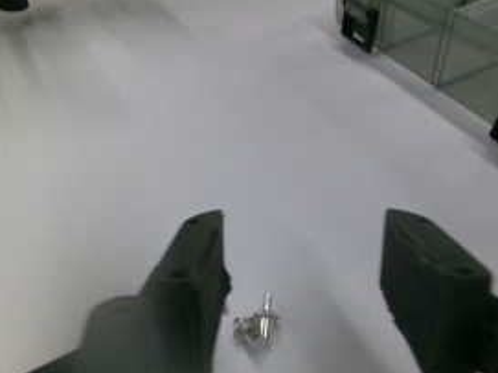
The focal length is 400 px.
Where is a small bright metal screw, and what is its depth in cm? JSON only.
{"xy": [254, 326], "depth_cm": 13.7}
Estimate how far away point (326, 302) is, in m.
0.14
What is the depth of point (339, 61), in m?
0.24
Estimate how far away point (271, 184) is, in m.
0.18
